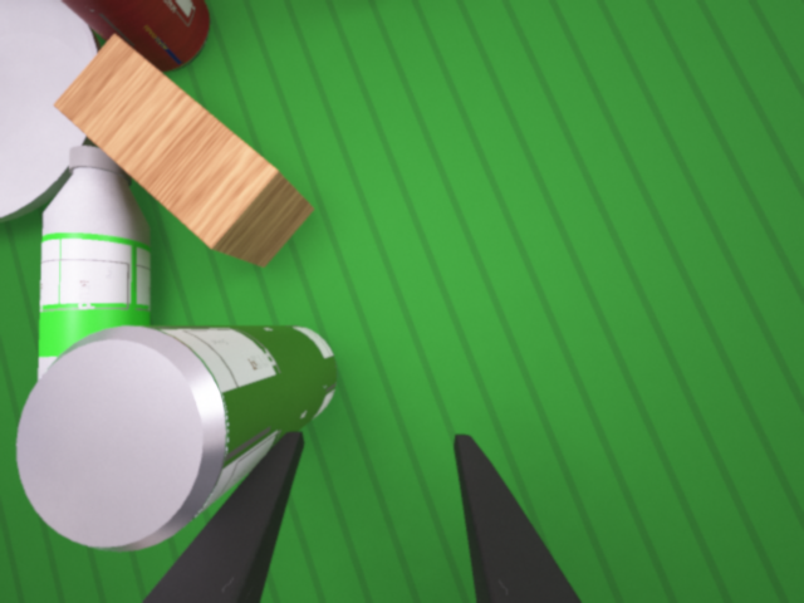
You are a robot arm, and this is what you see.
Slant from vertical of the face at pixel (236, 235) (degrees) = 0
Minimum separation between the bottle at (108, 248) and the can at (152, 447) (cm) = 6
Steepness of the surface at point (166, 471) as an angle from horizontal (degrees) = 0
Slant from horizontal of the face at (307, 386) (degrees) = 90
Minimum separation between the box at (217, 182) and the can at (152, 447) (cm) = 4
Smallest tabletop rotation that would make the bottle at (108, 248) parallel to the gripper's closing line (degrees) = 85
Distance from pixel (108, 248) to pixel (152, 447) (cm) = 16
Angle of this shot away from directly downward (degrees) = 6
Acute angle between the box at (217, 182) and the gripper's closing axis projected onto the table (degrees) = 39
